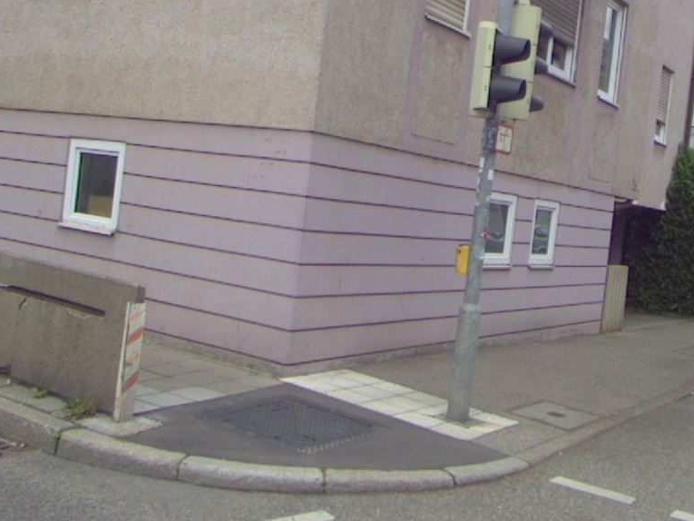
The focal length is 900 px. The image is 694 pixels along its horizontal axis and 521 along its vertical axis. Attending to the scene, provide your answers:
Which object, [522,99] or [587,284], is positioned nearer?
[522,99]

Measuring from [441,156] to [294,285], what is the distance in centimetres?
225

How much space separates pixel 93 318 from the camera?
5598 millimetres

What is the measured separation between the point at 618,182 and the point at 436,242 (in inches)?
199

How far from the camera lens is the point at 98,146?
27.2ft

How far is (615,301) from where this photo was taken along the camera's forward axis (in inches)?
516

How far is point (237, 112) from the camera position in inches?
287

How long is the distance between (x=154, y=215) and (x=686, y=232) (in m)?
12.6

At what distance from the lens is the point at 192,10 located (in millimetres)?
7539

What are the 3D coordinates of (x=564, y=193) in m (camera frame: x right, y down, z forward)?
(2.71, -0.79, 10.93)

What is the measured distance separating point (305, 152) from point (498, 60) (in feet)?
5.56

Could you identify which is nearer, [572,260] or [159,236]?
[159,236]

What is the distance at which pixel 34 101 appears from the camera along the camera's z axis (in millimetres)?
8798

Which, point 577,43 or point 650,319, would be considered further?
point 650,319

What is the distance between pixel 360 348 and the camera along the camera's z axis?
7692 millimetres

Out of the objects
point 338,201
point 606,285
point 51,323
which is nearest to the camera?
point 51,323

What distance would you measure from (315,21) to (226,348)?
258 centimetres

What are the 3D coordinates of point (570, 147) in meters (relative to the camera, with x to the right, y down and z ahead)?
(2.76, -1.33, 10.82)

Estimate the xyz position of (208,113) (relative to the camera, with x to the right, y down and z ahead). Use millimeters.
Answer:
(-1137, -1170, 7461)

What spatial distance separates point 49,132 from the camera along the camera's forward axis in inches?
342

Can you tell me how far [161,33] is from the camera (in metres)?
7.78

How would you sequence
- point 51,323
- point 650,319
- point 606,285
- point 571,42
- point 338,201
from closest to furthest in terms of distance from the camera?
point 51,323, point 338,201, point 571,42, point 606,285, point 650,319

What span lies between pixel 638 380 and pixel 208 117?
5.17 meters
